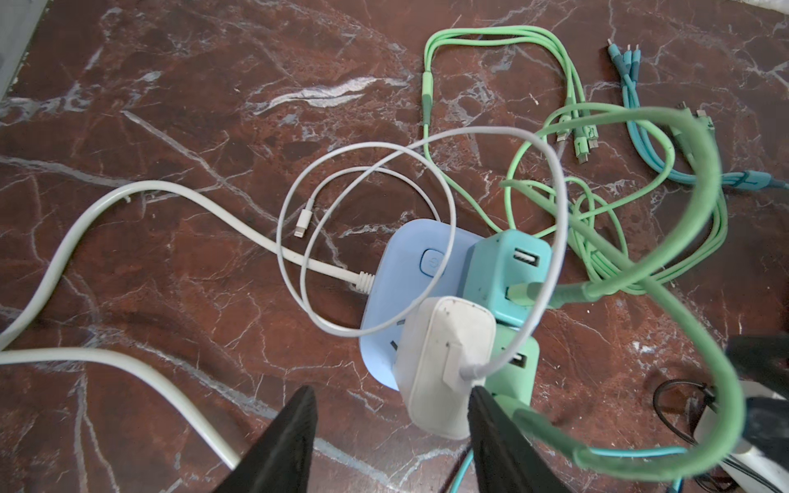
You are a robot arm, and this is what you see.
Looking at the front of a transparency of this image, is the white lead on the right or left of the white plug at <448, 367>? left
The gripper is over the teal plug at <499, 273> and must go to the white lead. Which way across the image should it move, right or left? left
If the white lead were put where the teal plug at <499, 273> is and the teal plug at <499, 273> where the white lead is, would the teal plug at <499, 273> be moving away from the camera? yes
If a robot cleared objects in order of distance from the camera, nearest first, would the white plug at <448, 367> be cleared before the white lead? yes
